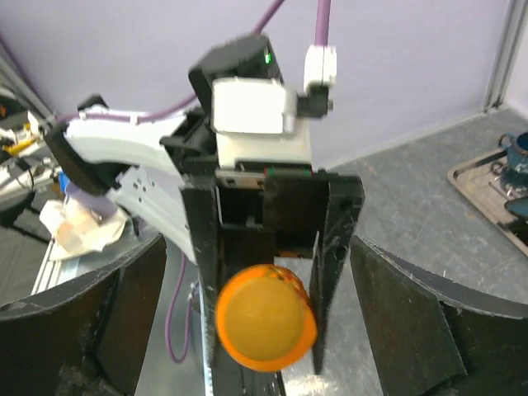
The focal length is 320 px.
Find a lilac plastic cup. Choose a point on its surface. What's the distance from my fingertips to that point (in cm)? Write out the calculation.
Where the fingertips would meet: at (258, 243), depth ≈ 14.9 cm
Lilac plastic cup: at (100, 205), depth ≈ 87.8 cm
Ahead = object depth - fingertip depth = 87.8 - 14.9 = 72.9 cm
Right of the fingertips ≈ -44.2 cm
Down from the fingertips ≈ -0.1 cm
Straight-line distance = sqrt(ahead^2 + right^2 + down^2) = sqrt(72.9^2 + (-44.2)^2 + (-0.1)^2) = 85.3 cm
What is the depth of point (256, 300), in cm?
15.7
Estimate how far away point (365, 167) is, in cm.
80.2
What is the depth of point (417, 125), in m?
0.880
